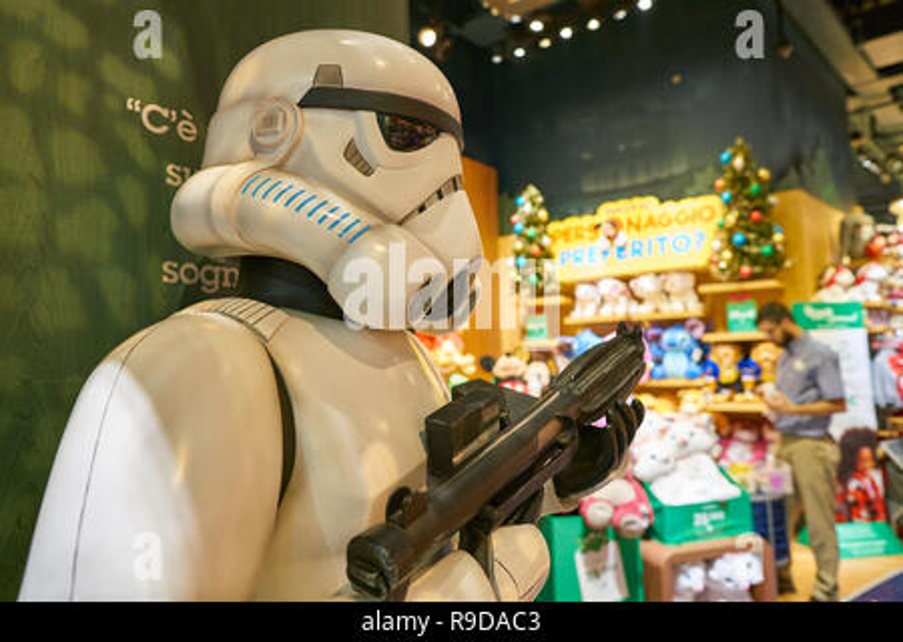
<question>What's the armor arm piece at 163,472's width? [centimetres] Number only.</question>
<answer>20.1</answer>
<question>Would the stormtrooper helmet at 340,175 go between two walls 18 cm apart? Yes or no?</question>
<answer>no</answer>
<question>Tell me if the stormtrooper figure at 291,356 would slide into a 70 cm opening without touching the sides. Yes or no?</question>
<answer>yes</answer>
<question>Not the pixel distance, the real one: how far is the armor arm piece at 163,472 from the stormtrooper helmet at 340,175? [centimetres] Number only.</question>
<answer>36.9</answer>
